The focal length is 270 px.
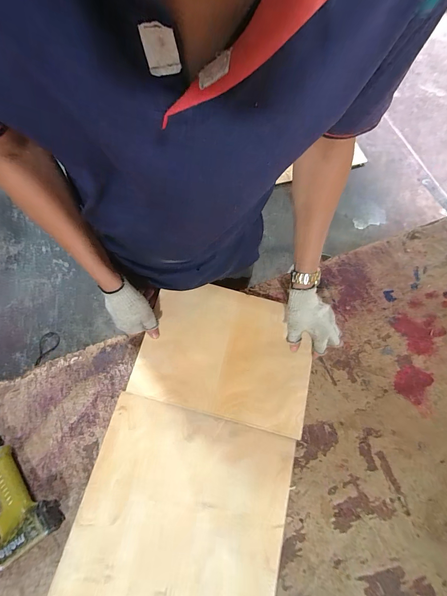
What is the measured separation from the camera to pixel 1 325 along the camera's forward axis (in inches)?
46.55

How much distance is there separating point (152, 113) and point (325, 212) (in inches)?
13.49

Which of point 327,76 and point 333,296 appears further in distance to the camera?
point 333,296

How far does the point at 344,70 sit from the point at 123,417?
554 mm

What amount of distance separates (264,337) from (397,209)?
5.112 ft

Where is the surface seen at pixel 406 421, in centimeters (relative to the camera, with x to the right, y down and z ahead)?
(36.1, 24.6, 55.0)

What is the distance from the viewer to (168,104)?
189mm

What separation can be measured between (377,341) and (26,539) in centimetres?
72.0

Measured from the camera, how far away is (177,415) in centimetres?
50.0

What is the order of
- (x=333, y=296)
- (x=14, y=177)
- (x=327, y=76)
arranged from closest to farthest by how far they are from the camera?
(x=327, y=76)
(x=14, y=177)
(x=333, y=296)

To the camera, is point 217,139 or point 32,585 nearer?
point 217,139

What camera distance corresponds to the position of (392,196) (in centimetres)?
170.0

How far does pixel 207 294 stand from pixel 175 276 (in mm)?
97

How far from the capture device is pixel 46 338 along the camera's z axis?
1198mm

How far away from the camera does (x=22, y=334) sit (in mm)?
1189

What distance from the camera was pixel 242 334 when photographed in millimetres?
567

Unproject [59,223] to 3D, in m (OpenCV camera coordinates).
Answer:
(-0.243, -0.110, 0.392)

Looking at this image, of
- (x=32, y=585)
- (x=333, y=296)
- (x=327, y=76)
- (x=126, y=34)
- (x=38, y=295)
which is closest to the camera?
(x=126, y=34)

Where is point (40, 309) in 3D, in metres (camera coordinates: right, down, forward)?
(-0.865, 0.054, 1.235)

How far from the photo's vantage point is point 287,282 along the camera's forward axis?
2.092 ft

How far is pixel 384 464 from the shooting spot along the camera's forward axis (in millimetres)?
518

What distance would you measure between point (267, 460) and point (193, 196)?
46.4 cm

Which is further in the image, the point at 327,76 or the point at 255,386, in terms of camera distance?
the point at 255,386
